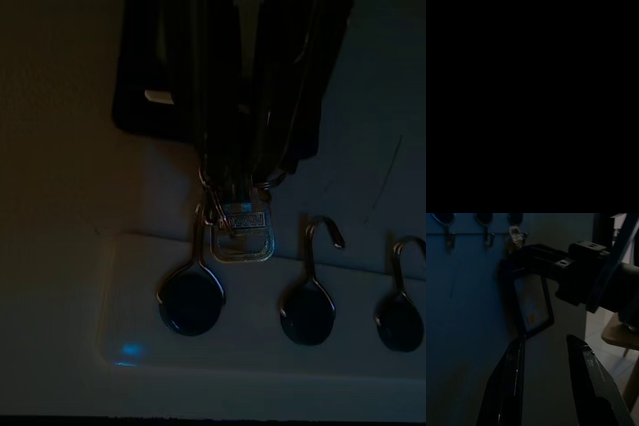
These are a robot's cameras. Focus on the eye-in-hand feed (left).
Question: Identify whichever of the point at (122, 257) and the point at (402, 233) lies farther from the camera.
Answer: the point at (402, 233)

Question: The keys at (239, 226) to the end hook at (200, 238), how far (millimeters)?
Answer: 14 mm

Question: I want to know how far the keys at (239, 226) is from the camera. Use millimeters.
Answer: 116 mm

